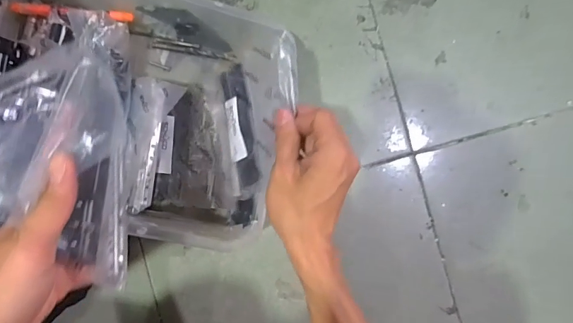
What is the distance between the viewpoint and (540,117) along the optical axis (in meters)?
0.682

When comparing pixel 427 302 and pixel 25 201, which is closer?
pixel 25 201

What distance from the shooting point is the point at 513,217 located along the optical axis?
0.658 meters

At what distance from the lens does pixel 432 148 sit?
0.618 m

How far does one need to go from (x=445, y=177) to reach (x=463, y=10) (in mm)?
247

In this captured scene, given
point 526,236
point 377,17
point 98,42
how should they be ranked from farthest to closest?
1. point 526,236
2. point 377,17
3. point 98,42

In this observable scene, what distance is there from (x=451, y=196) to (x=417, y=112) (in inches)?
5.19

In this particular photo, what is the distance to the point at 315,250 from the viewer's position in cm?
33.6

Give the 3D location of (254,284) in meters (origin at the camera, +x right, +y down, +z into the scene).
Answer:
(-0.044, 0.158, 0.515)

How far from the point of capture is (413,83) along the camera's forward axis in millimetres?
613

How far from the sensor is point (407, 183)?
603mm

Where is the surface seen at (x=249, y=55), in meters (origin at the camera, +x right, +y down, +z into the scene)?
(-0.041, -0.111, 0.421)

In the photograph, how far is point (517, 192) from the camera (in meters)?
0.667

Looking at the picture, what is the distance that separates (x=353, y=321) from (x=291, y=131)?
0.541 ft

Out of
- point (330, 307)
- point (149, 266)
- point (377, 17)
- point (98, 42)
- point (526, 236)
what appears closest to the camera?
point (330, 307)

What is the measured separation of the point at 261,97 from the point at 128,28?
19.9cm

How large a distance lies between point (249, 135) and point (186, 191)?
0.117 m

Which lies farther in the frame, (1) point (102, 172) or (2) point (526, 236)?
(2) point (526, 236)

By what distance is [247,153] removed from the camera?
0.430m

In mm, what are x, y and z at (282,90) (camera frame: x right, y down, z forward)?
(-7, -67, 387)

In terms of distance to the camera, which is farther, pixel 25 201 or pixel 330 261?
pixel 330 261

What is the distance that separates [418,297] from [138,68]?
1.605 feet

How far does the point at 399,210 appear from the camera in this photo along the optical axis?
0.595 metres
